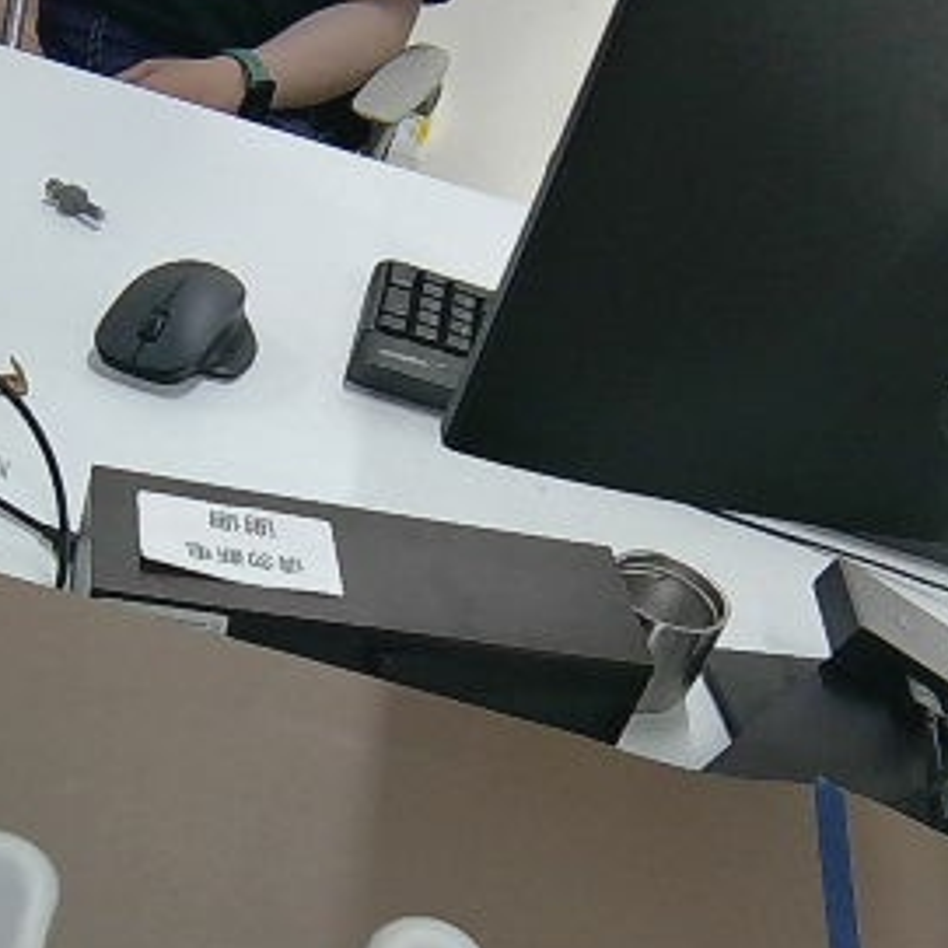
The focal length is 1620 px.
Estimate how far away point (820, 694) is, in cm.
70.3
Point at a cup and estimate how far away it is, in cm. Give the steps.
Pixel: (680, 610)
Endpoints: (667, 556), (686, 688)
Apparent size = sqrt((686 - 667)^2 + (688 - 556)^2) = 133 px
True size: about 6.3 cm
Depth = focal length * true size / apparent size = 1620 * 6.3 / 133 = 76.7 cm
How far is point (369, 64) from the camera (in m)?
1.655
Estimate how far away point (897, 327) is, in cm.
56.4
